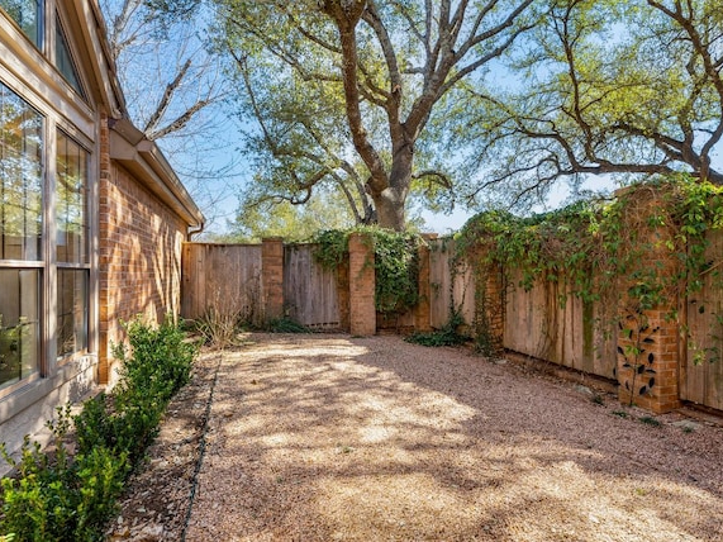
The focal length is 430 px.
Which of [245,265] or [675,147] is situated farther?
[675,147]

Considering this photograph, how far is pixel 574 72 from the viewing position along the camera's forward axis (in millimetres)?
9745

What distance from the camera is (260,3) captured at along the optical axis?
7884 mm

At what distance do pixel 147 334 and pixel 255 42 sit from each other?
27.2 ft

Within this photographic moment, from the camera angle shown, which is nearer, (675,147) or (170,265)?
(170,265)

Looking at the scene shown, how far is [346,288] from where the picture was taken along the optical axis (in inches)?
333

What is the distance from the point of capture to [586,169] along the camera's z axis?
451 inches

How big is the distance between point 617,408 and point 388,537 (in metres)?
2.84

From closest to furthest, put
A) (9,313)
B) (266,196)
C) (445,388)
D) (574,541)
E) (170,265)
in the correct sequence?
1. (574,541)
2. (9,313)
3. (445,388)
4. (170,265)
5. (266,196)

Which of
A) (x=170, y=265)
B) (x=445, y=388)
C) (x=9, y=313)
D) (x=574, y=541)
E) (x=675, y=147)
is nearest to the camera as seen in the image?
(x=574, y=541)

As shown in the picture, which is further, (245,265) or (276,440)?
(245,265)

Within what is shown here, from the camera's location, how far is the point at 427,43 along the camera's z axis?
11.4 m

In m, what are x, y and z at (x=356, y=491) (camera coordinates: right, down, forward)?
(-0.02, 1.14, 2.22)

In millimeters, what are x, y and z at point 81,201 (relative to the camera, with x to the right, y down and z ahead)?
(-2460, -608, 3858)

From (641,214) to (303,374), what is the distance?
11.7 feet

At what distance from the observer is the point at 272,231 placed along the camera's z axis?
2650 centimetres

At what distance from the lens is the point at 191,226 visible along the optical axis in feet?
34.3

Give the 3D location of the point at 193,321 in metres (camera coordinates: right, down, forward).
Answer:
(-3.22, 0.96, 8.35)

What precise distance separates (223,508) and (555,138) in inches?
493

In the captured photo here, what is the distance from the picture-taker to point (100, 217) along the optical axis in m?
4.16

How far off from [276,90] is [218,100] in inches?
71.4

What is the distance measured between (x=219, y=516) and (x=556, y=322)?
4151mm

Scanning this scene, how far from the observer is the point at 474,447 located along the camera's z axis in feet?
9.12
